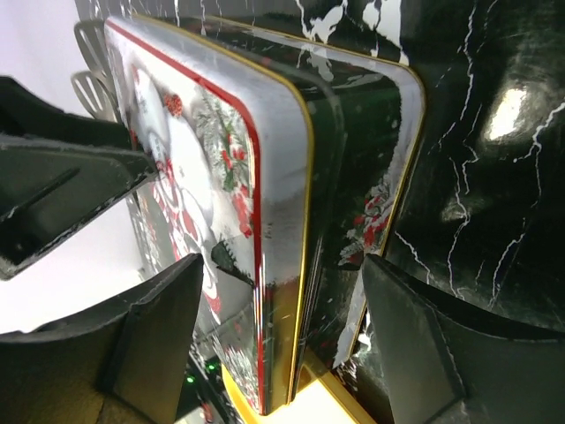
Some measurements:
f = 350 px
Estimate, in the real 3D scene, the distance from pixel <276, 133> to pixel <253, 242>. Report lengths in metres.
about 0.037 metres
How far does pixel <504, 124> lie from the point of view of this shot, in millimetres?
about 102 millimetres
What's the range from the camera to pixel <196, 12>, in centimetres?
about 22.2 centimetres
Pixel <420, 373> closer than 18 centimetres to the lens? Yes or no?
yes
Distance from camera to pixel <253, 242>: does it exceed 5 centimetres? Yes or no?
yes
